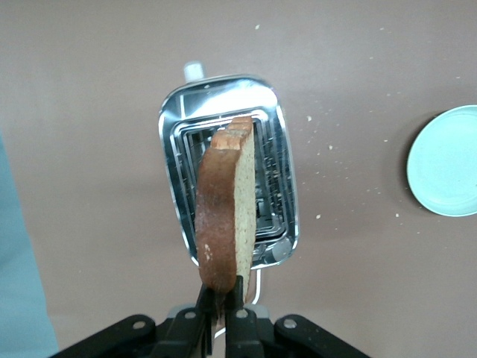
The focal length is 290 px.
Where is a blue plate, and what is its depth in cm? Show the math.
Location: (443, 156)
Edge pixels: (441, 114), (441, 214)
Apparent span = 214 - 114 = 100 px
Real span ≈ 18.1 cm
Depth = focal length · real span / apparent span = 290 · 18.1 / 100 = 52.5 cm
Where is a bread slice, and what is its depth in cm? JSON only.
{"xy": [226, 221], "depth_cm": 12.5}
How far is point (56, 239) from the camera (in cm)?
57.3
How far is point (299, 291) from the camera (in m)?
0.588
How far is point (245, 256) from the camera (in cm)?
15.9
